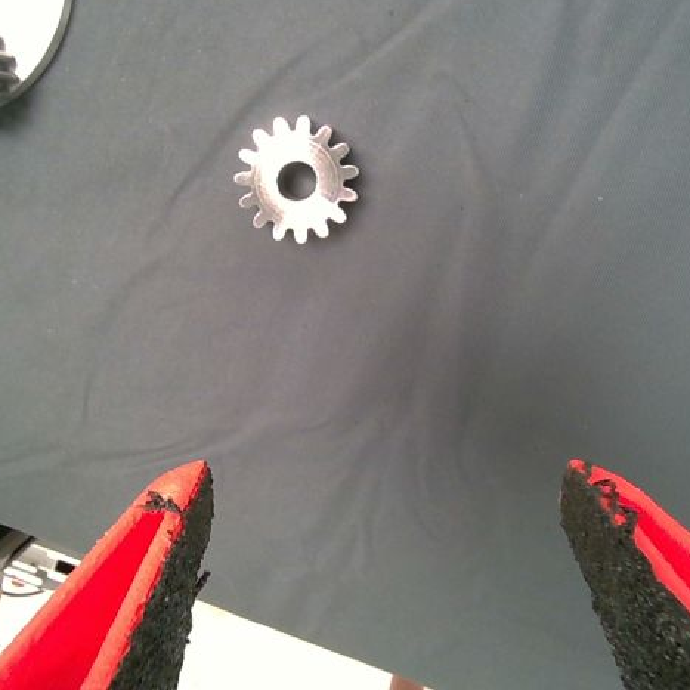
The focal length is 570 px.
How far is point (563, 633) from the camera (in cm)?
32.5
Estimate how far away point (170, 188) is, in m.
0.26
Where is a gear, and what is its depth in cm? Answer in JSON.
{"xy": [290, 147], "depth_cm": 23.8}
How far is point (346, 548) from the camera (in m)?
0.31
